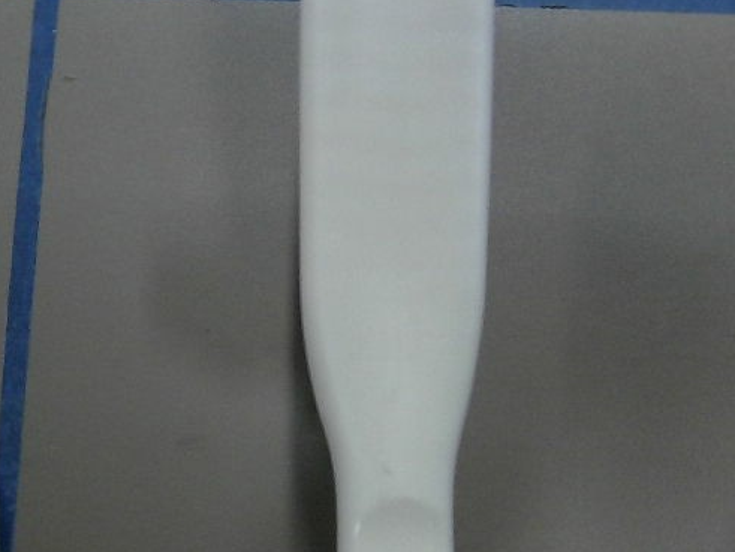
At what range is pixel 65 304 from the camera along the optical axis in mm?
262

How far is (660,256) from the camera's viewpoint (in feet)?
0.848

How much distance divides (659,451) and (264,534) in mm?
149

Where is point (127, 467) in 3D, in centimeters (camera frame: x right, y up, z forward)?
(-9.2, -7.4, 26.1)

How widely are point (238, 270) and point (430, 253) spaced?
0.154 metres

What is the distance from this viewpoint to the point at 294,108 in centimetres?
26.1

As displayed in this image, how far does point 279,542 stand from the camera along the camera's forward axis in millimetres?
260

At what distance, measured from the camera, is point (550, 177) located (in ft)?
0.850

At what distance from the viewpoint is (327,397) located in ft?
0.397

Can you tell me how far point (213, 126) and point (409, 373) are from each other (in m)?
0.174

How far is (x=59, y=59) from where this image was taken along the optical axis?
0.863 feet

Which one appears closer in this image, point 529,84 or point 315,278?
point 315,278

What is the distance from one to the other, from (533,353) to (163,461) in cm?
14.5

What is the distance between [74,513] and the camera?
0.261 m

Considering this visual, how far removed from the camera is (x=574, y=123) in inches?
10.19

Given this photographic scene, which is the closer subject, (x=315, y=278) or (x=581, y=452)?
(x=315, y=278)

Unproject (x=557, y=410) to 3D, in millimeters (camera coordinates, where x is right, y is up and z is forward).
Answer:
(70, -49, 259)

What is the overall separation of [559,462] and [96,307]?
0.603 feet

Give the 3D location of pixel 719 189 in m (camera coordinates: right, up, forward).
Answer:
(0.128, 0.032, 0.258)
